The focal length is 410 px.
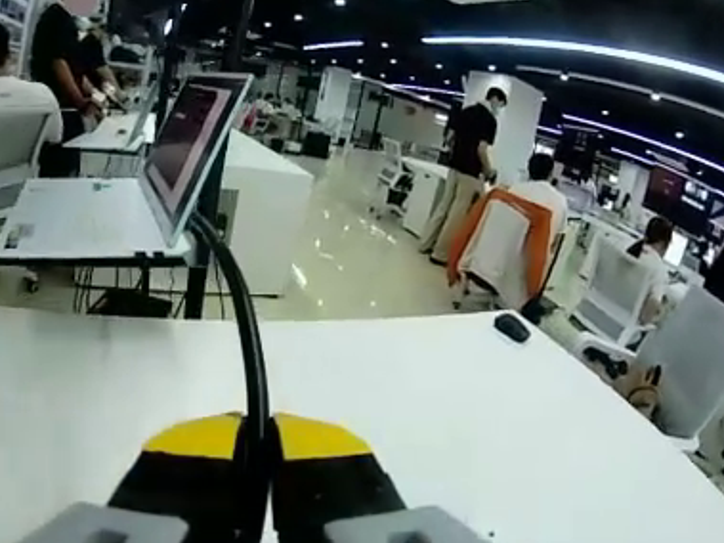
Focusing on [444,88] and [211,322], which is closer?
[211,322]

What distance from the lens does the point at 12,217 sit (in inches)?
16.70

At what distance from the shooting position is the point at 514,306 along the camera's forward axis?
2.565 metres

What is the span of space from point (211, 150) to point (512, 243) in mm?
2252

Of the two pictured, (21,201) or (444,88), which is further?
(444,88)

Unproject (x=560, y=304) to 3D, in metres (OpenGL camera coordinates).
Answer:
(1.919, -0.346, -3.510)

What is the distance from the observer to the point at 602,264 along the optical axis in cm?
215.1

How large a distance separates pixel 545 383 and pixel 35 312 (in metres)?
0.935

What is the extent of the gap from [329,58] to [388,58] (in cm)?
83.9

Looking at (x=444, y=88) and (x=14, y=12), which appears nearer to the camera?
(x=14, y=12)

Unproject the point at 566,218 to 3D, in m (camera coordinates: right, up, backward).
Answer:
(1.439, 0.317, -2.521)

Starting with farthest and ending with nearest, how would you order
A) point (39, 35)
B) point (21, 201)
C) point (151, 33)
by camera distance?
1. point (39, 35)
2. point (151, 33)
3. point (21, 201)

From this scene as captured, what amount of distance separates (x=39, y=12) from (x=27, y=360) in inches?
181.05

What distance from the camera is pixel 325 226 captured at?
379.8 centimetres

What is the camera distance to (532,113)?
557.4cm

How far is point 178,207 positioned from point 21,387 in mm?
321

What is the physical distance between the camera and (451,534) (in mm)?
61

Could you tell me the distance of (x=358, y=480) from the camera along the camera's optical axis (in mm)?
81

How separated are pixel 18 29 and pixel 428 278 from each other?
439.0 cm

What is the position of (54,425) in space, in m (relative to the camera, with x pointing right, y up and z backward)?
(-0.325, -0.185, -0.327)

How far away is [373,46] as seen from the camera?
484.1 cm

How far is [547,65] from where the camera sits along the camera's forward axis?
4.757 m

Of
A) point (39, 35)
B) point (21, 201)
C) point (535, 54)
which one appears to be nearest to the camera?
point (21, 201)
